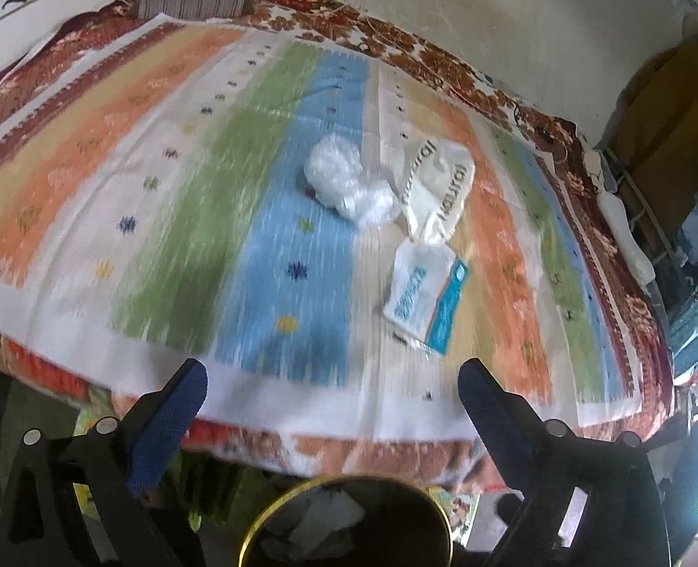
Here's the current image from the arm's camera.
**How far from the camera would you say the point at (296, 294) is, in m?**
Close to 0.298 m.

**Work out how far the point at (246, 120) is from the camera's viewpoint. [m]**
About 0.407 m from the camera.

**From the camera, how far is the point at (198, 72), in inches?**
Around 17.3 in.

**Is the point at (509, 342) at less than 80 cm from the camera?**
Yes.

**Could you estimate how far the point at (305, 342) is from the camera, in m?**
Roughly 0.276 m from the viewpoint.

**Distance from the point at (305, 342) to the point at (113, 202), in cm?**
I'd say 26.2 cm.

